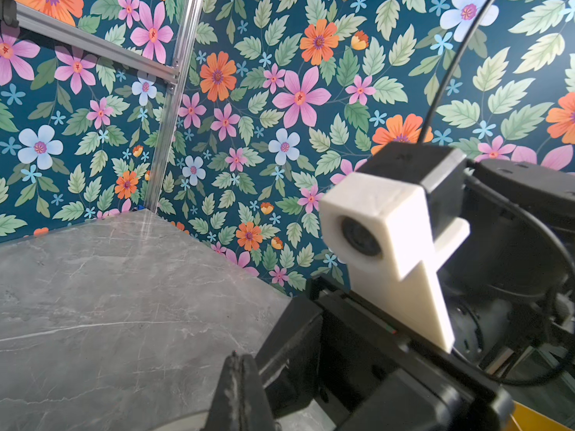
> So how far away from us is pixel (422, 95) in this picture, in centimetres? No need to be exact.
62
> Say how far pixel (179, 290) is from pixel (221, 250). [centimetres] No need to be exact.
29
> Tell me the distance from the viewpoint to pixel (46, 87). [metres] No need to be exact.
0.44
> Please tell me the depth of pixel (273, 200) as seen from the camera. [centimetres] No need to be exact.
76
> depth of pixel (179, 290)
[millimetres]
547
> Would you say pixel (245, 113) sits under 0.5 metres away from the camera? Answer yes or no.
no
